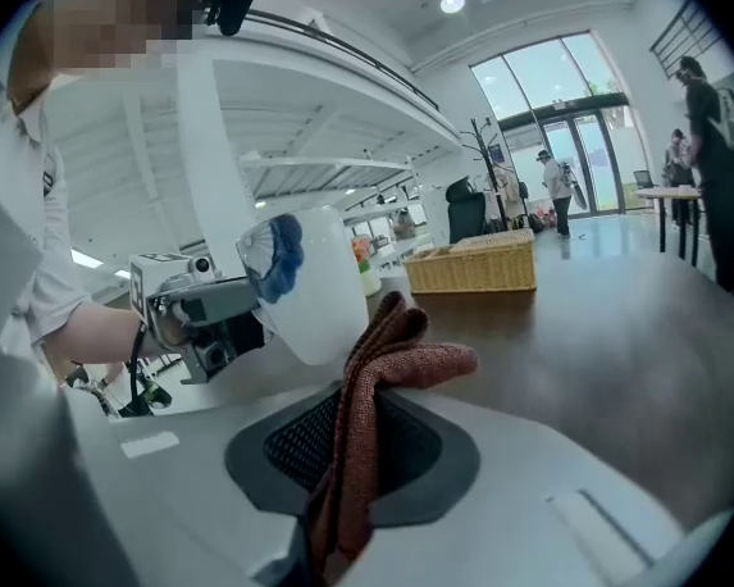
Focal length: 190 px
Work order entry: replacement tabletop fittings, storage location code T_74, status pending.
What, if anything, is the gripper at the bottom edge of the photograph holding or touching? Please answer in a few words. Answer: A reddish-brown cloth.
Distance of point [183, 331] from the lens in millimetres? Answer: 152 mm
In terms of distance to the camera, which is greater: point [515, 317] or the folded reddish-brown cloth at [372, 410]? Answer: point [515, 317]
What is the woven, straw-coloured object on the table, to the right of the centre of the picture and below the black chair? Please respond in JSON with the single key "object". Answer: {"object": "wicker basket"}
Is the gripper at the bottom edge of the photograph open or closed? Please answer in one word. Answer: Closed
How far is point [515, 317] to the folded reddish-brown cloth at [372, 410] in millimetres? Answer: 306 mm
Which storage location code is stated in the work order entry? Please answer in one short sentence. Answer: The storage location code is T_74.
